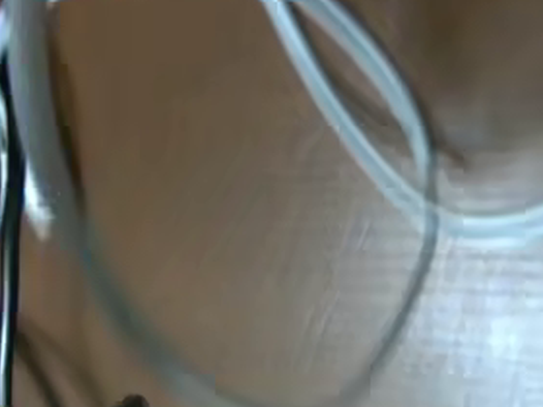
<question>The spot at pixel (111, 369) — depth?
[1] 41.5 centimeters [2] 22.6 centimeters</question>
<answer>[2] 22.6 centimeters</answer>
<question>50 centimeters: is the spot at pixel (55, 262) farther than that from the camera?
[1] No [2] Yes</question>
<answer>[1] No</answer>
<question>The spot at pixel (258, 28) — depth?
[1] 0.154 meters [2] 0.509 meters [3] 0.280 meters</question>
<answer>[1] 0.154 meters</answer>
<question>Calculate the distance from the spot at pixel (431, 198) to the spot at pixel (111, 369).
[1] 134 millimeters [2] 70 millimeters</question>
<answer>[1] 134 millimeters</answer>
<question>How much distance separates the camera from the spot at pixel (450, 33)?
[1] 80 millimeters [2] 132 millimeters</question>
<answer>[2] 132 millimeters</answer>
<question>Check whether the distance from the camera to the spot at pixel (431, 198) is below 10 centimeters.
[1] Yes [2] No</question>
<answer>[2] No</answer>
